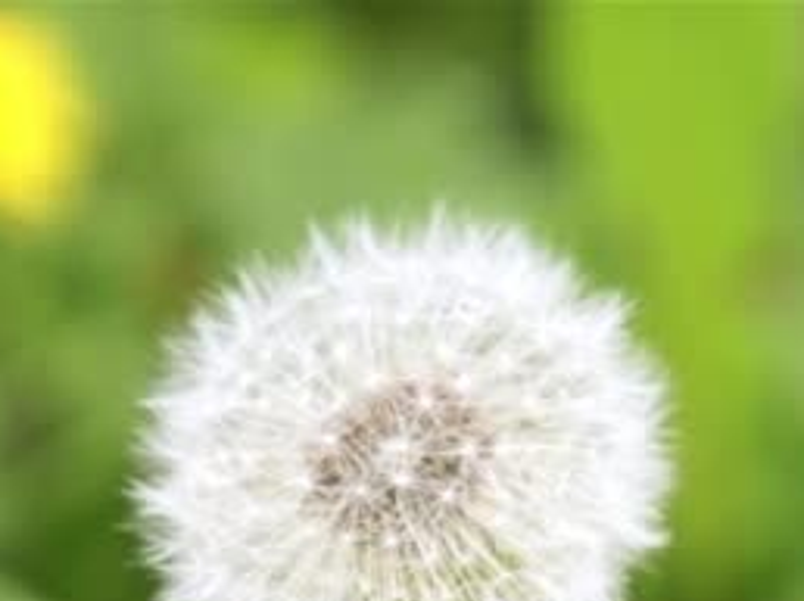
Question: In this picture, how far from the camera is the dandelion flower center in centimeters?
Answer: 31.8 centimetres.

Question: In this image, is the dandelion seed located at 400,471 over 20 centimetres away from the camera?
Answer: Yes.

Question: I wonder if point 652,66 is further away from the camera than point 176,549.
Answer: Yes.

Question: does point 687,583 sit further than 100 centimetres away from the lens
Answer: No.

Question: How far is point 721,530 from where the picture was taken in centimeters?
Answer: 55.4 centimetres.

